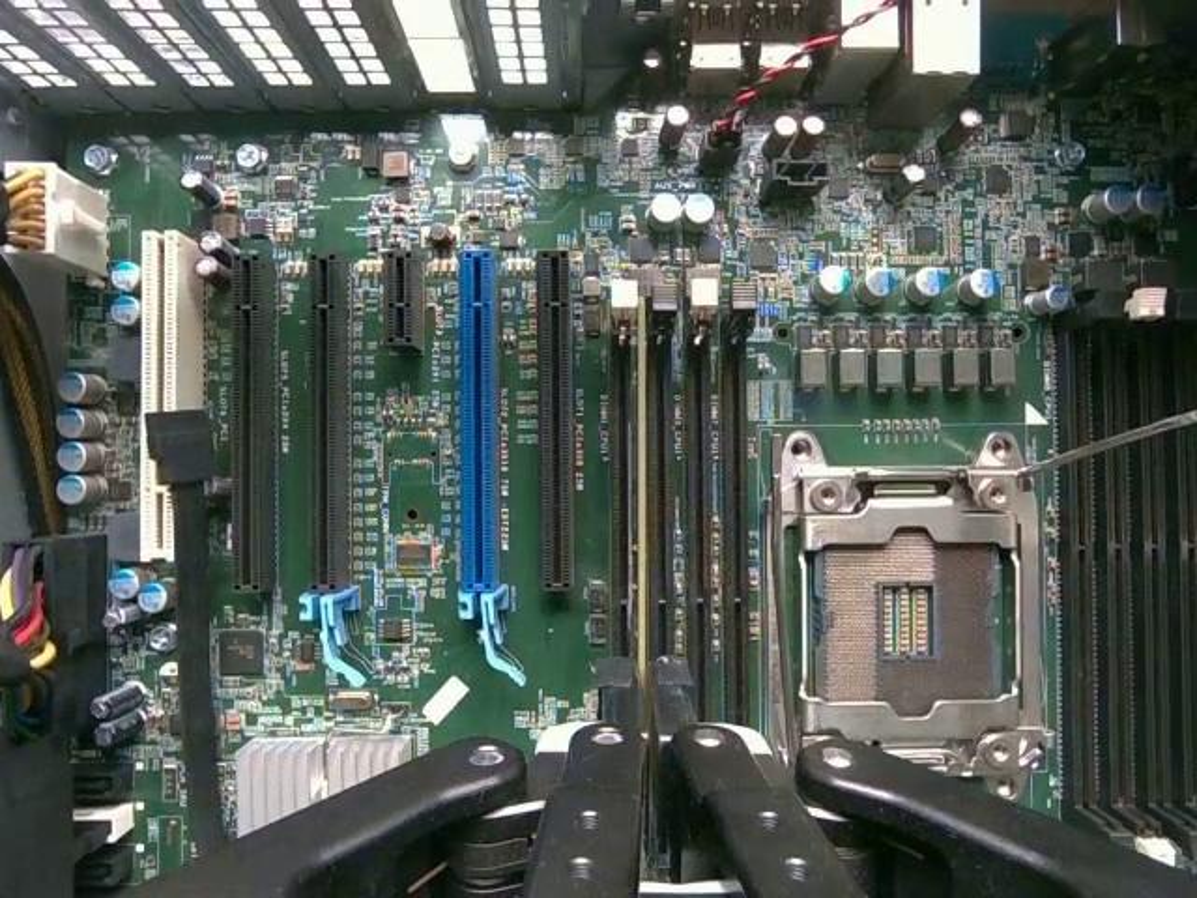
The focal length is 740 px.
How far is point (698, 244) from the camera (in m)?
0.208
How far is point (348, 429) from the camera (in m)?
0.205
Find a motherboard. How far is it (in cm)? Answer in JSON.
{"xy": [403, 431], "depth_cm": 20.6}
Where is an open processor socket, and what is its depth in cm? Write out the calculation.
Position in the image: (908, 607)
Endpoints: (773, 615), (1040, 615)
Apparent size = 1040 - 773 = 267 px
True size ≈ 7.5 cm
Distance = focal length · true size / apparent size = 740 · 7.5 / 267 = 20.8 cm
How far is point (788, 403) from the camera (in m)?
0.207
